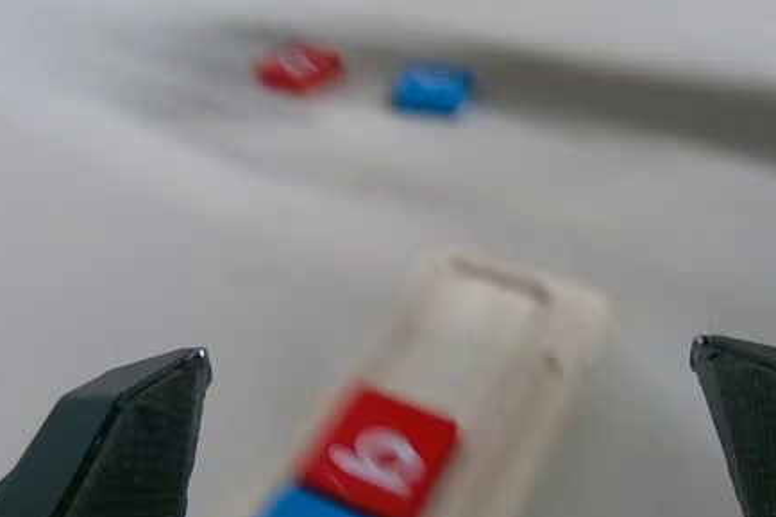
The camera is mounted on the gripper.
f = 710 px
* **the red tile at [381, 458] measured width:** 2.9cm
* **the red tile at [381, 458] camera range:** 16.7cm
